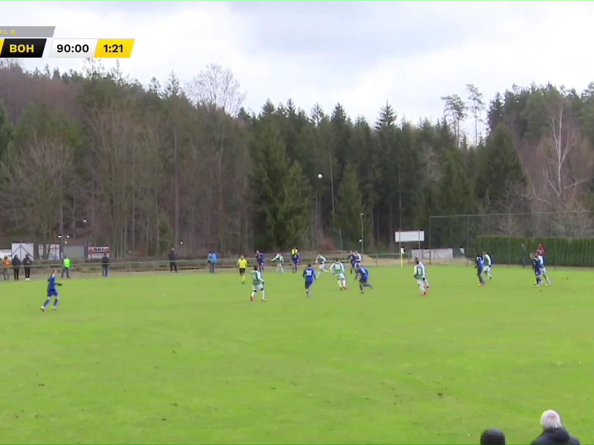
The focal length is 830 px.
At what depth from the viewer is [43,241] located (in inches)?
2923

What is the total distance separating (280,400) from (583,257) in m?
53.3

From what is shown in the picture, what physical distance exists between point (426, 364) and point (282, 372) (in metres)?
3.13

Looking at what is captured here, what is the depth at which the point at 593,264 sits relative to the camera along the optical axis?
61840 millimetres

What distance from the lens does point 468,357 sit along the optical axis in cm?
1850

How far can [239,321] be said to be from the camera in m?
26.4

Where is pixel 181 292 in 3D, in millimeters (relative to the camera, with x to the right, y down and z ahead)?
(-5747, 3478, 40931)

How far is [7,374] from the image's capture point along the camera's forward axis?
16815 millimetres

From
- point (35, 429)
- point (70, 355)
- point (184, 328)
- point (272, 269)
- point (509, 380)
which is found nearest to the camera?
point (35, 429)

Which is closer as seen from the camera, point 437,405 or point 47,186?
point 437,405

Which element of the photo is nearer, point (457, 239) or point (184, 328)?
point (184, 328)

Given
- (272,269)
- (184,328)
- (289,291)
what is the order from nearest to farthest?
1. (184,328)
2. (289,291)
3. (272,269)

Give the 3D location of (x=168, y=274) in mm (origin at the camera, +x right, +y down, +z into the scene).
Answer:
(-9421, 3849, 60249)

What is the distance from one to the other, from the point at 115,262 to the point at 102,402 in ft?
175

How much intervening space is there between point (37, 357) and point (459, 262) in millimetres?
57312

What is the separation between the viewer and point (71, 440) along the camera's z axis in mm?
11457

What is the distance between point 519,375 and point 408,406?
12.0 ft

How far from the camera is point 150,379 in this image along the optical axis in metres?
16.0

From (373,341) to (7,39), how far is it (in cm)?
1280

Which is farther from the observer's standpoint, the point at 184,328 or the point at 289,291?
the point at 289,291

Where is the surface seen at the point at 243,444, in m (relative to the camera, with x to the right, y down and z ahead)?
(-0.73, 3.03, 11.24)

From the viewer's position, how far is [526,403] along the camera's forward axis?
13.8 m

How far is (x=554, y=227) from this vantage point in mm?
69007
